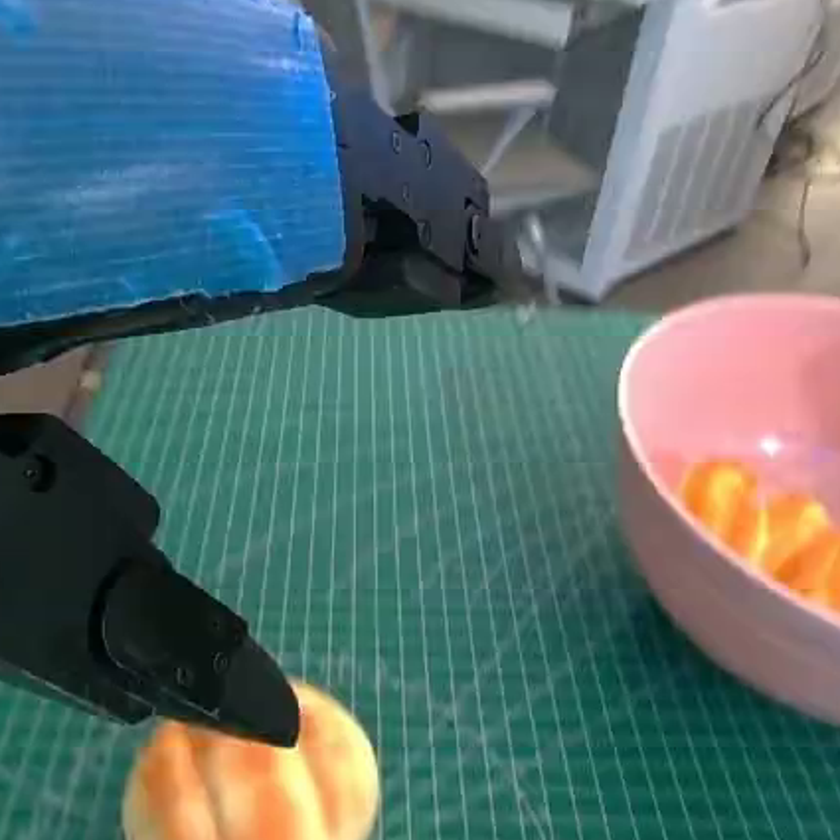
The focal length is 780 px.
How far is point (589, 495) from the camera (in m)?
0.379
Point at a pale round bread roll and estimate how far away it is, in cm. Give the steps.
Position in the image: (216, 803)
Edge pixels: (129, 778), (378, 778)
Span in the image = 378 - 129 = 249 px
Real span ~ 7.5 cm
Distance from the camera = focal length * real span / span in the image = 780 * 7.5 / 249 = 23.5 cm
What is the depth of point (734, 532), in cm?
28.4
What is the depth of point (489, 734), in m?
0.284
